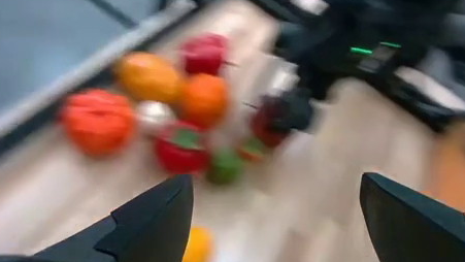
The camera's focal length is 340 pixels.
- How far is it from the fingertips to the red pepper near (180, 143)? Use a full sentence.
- Measured from the fingertips, the red pepper near (180, 143) is 294 millimetres away.
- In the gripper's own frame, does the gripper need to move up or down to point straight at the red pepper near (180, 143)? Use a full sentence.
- In the end effector's frame, the vertical direction toward the red pepper near (180, 143) is down.
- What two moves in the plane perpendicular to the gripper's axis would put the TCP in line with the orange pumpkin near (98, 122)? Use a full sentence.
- The sideways and vertical offset from the gripper's axis to the orange pumpkin near (98, 122) is 181 millimetres left and 61 millimetres down.
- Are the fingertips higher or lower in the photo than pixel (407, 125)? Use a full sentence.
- In the photo, the fingertips appear lower than pixel (407, 125).
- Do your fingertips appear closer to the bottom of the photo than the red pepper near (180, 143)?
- Yes.
